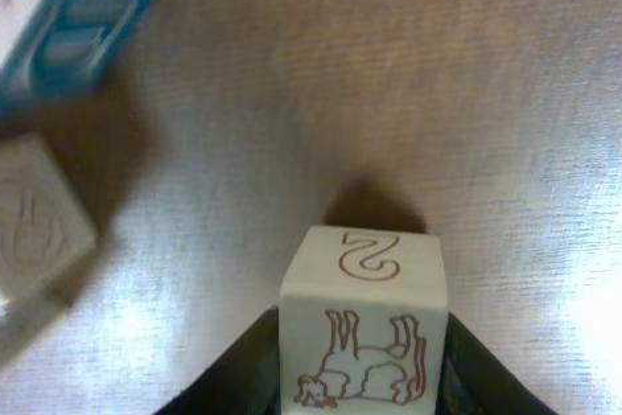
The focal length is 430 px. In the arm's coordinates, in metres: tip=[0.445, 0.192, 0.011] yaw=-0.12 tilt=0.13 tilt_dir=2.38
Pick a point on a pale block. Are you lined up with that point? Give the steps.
Pale block: at (15, 230)
Where the gripper would land: (355, 333)
Offset right in the image ≈ -0.075 m
Offset up in the image ≈ 0.022 m
Image right, in the arm's axes = (cos(yaw), sin(yaw)) = (cos(-0.12), sin(-0.12)) = (0.993, -0.120)
Image up, in the arm's axes = (-sin(yaw), cos(yaw)) = (0.120, 0.993)
Move = offset right * image right + offset up * image up = -0.075 * (0.993, -0.120) + 0.022 * (0.120, 0.993) = (-0.072, 0.031) m
New position = tip + move = (0.445, 0.192) + (-0.072, 0.031) = (0.373, 0.223) m
Distance to move = sqrt((-0.072)^2 + 0.031^2) = 0.078 m
Lined up (within 0.02 m)? 0.078 >= 0.02, so no
